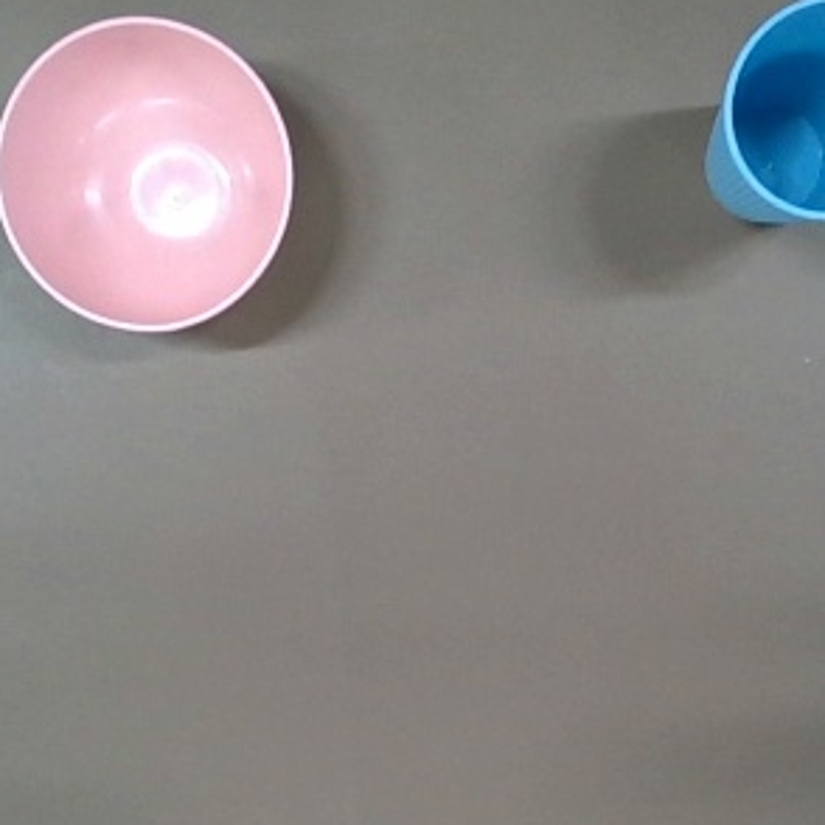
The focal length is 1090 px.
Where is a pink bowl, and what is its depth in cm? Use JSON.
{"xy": [138, 152], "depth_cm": 52.7}
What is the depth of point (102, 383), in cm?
55.3
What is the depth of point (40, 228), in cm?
50.6
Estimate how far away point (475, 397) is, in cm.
54.3
